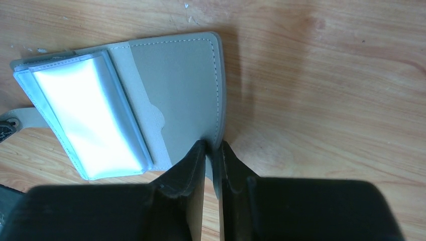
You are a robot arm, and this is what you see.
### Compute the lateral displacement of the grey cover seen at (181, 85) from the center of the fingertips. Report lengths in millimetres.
12 left

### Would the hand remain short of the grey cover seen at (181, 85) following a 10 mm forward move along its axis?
yep

